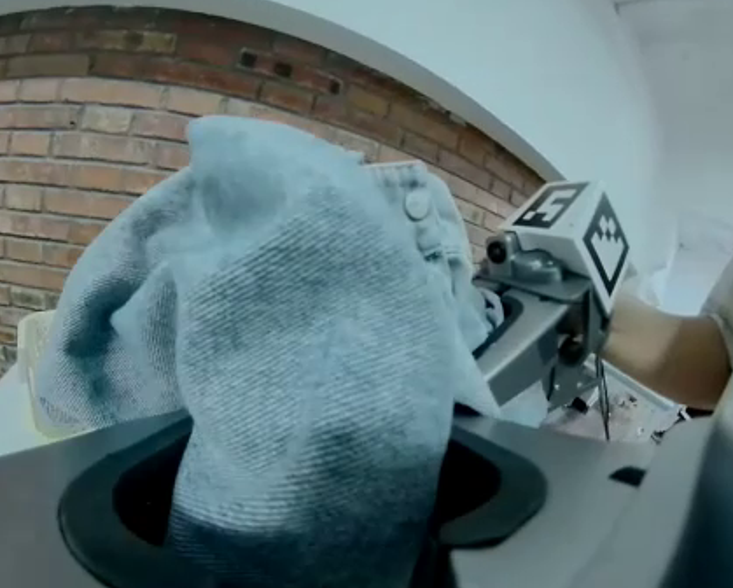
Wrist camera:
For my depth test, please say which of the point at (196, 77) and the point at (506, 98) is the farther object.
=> The point at (506, 98).
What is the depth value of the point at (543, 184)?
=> Roughly 37.2 inches.
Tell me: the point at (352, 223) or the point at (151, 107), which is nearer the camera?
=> The point at (352, 223).
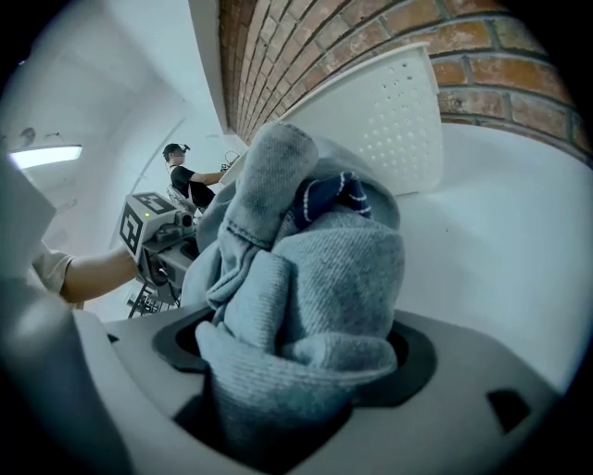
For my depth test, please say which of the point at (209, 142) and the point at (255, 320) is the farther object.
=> The point at (209, 142).
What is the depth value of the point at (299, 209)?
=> Roughly 3.8 inches.
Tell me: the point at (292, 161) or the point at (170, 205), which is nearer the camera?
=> The point at (292, 161).
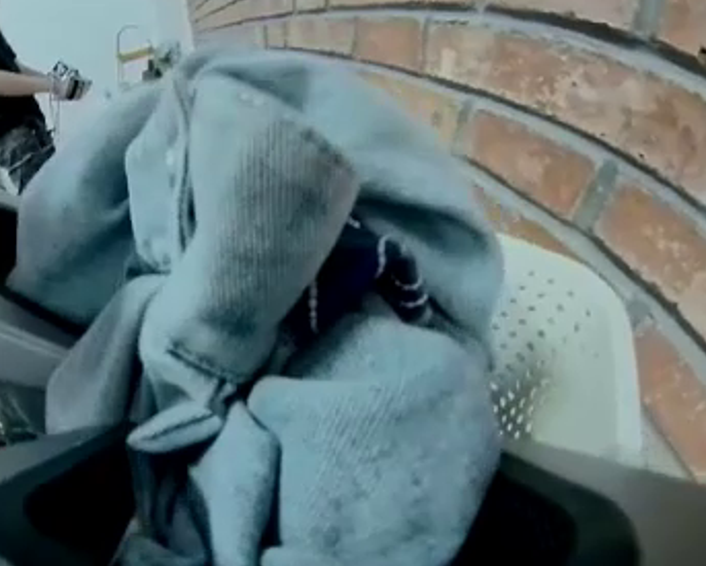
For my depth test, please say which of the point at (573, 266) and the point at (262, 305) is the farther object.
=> The point at (573, 266).
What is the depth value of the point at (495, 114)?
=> Roughly 8.4 inches.
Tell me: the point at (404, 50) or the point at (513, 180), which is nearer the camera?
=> The point at (513, 180).
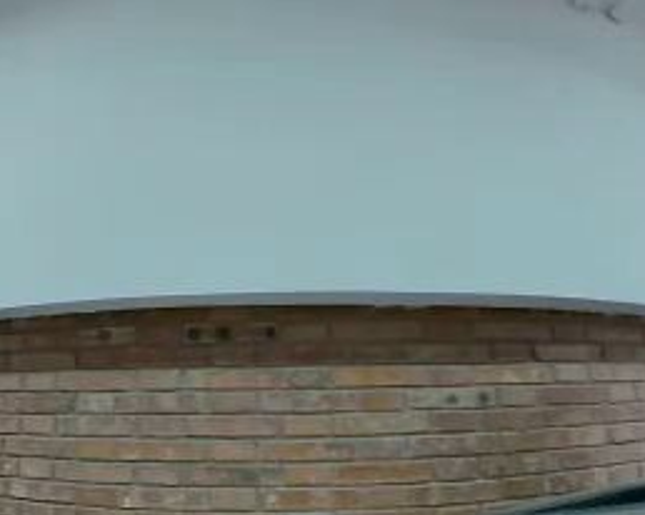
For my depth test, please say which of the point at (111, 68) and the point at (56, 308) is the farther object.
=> The point at (111, 68).
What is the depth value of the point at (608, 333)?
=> Roughly 37.5 inches.
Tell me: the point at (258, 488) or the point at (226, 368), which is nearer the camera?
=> The point at (258, 488).
